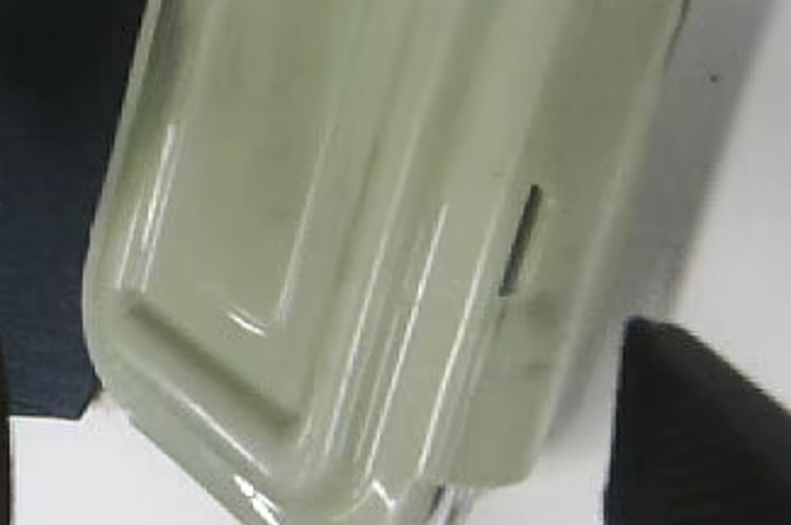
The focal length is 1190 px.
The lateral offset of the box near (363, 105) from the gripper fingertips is 1.1 centimetres right.
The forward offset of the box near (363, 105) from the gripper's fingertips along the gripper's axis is 8.0 centimetres.
